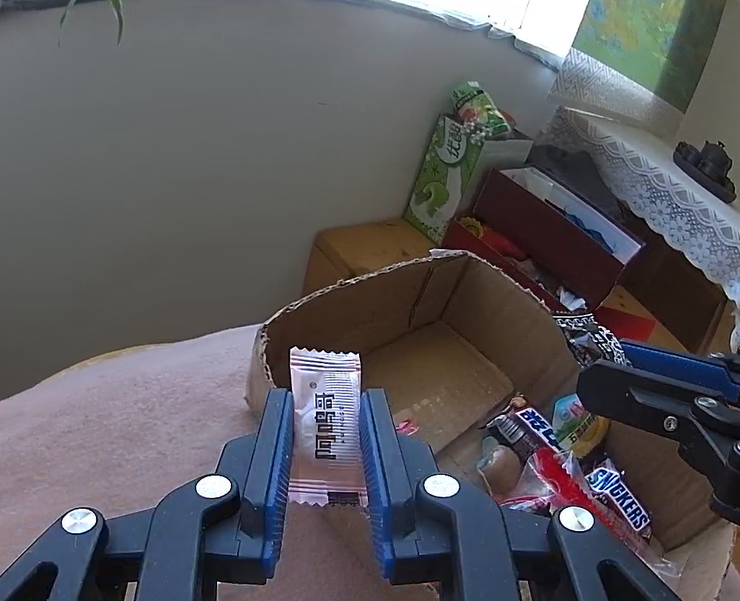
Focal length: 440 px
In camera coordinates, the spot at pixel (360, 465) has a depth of 11.1cm.
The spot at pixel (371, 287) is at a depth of 24.3cm.
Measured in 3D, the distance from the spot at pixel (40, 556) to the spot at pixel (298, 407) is 8.0cm.
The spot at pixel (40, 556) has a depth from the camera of 5.0cm.
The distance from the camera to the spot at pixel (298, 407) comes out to 12.0cm.
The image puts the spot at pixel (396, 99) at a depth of 70.9cm.
